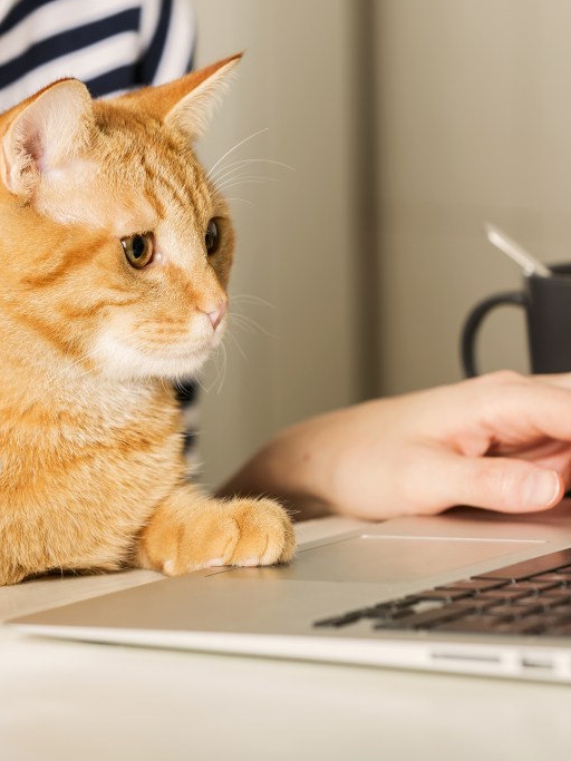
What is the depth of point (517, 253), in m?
1.279
